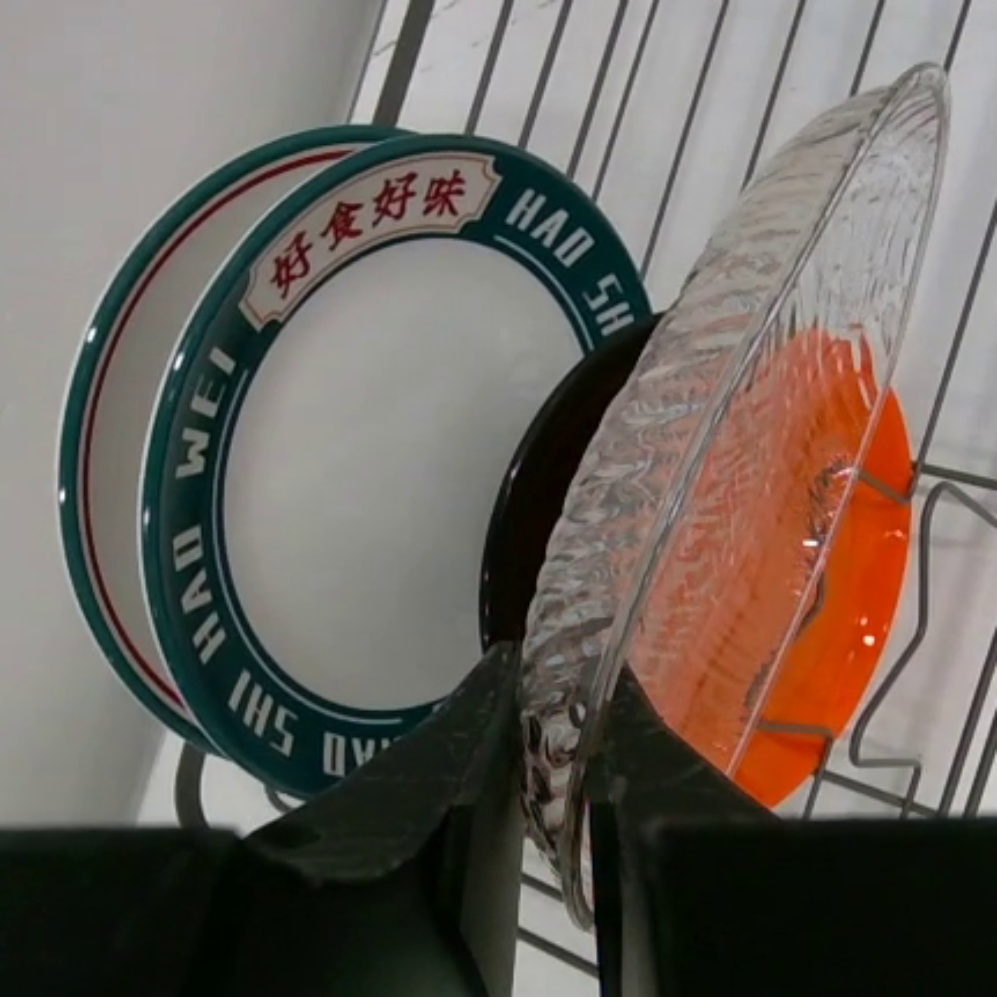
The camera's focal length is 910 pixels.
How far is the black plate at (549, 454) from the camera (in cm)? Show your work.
Real size ~ 8.2 cm
Edge pixels: (481, 631), (606, 340)
Size in the image = sqrt((606 - 481)**2 + (631 - 340)**2) = 317 px
Distance from the camera = focal length * real size / size in the image = 910 * 8.2 / 317 = 23.5 cm
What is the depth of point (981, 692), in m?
0.311
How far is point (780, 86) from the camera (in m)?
0.360
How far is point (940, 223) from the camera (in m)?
0.332
